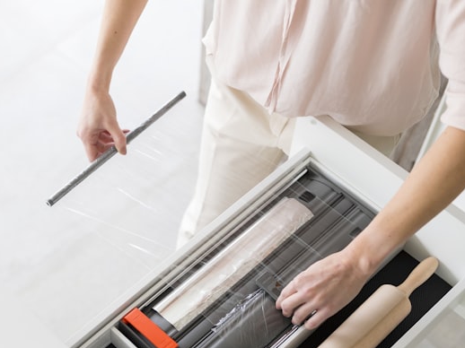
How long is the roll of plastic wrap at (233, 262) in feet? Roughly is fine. 1 foot.
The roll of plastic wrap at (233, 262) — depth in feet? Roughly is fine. I'd estimate 6 feet.
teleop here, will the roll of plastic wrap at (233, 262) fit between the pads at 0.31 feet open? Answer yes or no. Yes
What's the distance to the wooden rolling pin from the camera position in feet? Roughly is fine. Depth: 6 feet.
